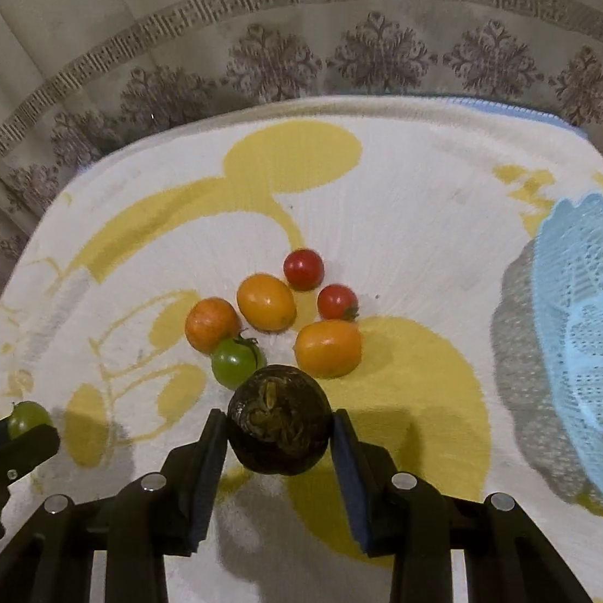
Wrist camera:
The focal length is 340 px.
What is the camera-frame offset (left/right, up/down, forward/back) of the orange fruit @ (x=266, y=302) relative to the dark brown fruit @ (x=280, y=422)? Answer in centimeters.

left by 0.8 cm; up by 5.1 cm; forward by 10.8 cm

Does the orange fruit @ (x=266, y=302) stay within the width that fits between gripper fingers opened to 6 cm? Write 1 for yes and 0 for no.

1

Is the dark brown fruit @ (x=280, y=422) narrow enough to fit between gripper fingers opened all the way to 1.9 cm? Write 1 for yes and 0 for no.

0

